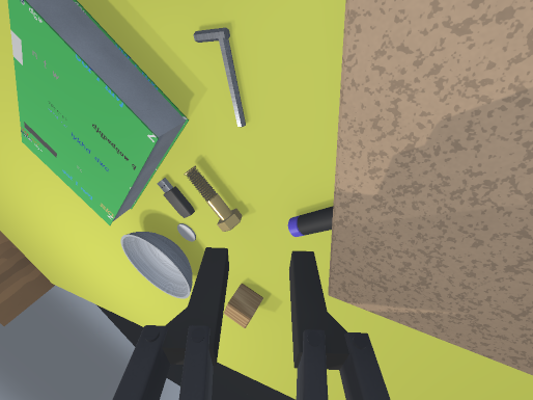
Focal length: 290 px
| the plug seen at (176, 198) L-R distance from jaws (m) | 0.083 left |
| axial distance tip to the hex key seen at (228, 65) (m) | 0.094 |
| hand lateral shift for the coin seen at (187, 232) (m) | 0.084 left |
